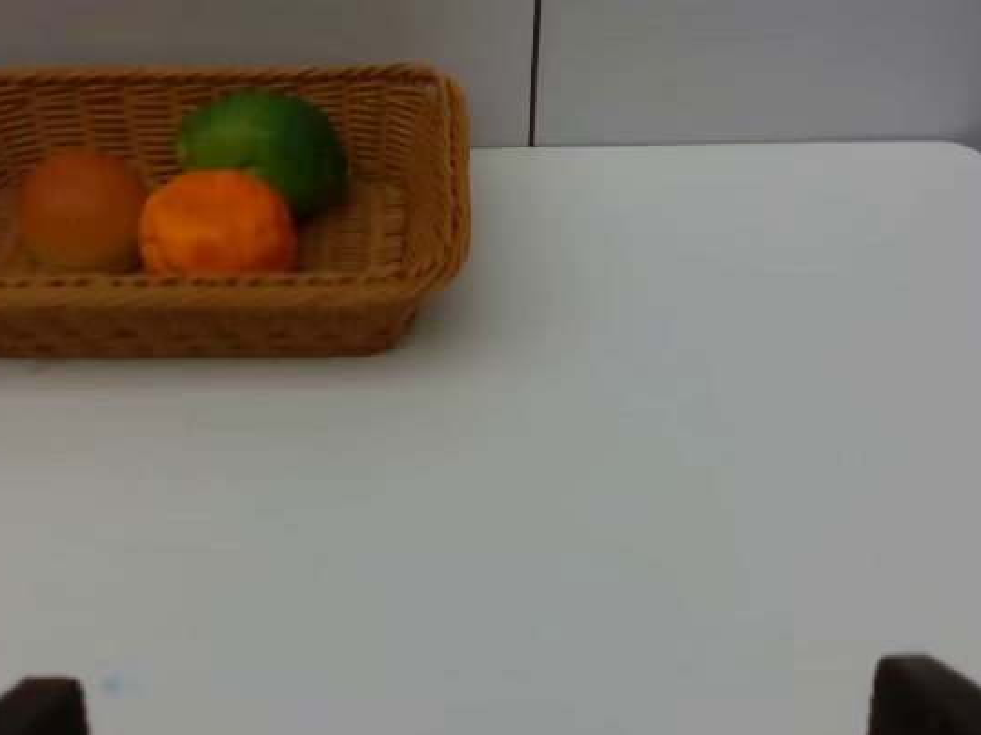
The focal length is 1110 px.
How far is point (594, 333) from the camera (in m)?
0.58
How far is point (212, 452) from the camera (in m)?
0.52
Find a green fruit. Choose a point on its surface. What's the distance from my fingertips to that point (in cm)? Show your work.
Where the fingertips would meet: at (470, 717), depth ≈ 12.0 cm
Green fruit: at (272, 135), depth ≈ 58.3 cm
Forward = object depth − fingertip depth = 58.3 − 12.0 = 46.3 cm
Right of the fingertips ≈ -9.5 cm
Down from the fingertips ≈ -19.0 cm
Total distance = √(forward² + right² + down²) = √(46.3² + (-9.5)² + (-19.0)²) = 50.9 cm
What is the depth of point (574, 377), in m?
0.55
